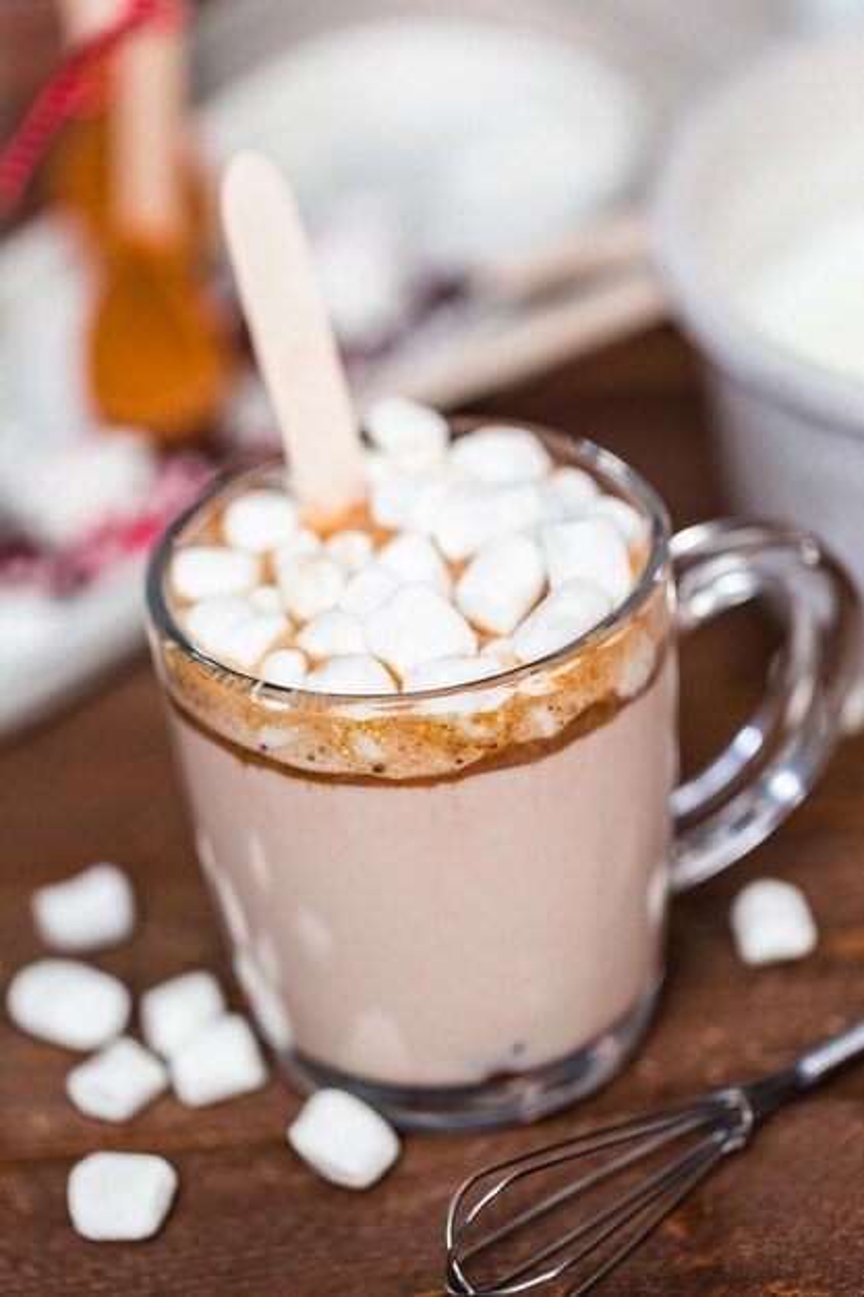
The pile of marshmallow at <423, 568> appears at a camera distance of 0.403 m.
The camera sees the glass mug at a depth of 0.392 m.
The marshmallow at <417, 628> appears at a camera distance of 0.388 m.
Measured in 3D, the distance from the marshmallow on table at <344, 1140> to the glass mug at <496, 825> is 0.057 m.
The z-distance from the camera to the hot chocolate drink is 0.383 m.
The wooden stirring stick at <293, 338> and the pile of marshmallow at <423, 568> are 0.041 m apart.
